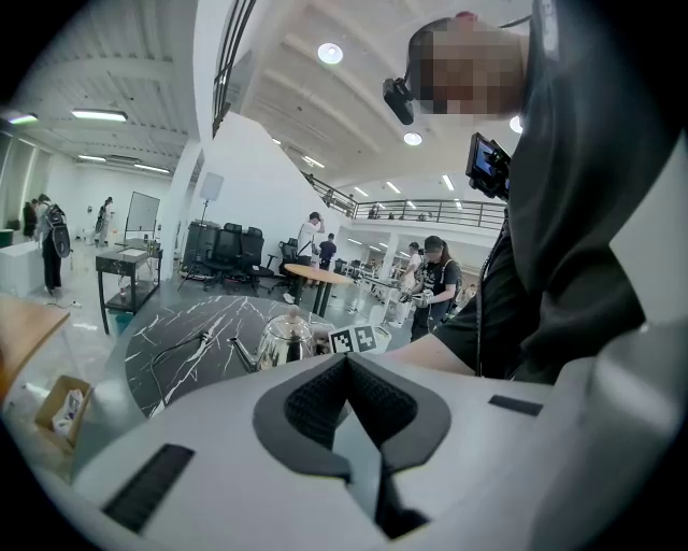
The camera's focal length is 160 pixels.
The direct distance between the spot at (x=219, y=221) and the kettle at (x=282, y=343) works out to three hundred ninety-two centimetres.
The kettle at (x=282, y=343) and the spot at (x=288, y=203) differ in depth, and the closer of them is the kettle at (x=282, y=343).
The range from the camera to the spot at (x=309, y=269) is two hundred thirty-four centimetres.
Between the spot at (x=309, y=269) and the spot at (x=479, y=216), the distance is four hundred eighty-two centimetres.
Comparing how far the spot at (x=479, y=216) and the spot at (x=221, y=285) are from the camera, the farther is the spot at (x=479, y=216).
The z-distance from the camera to the spot at (x=263, y=252) is three hundred sixty-seven centimetres.
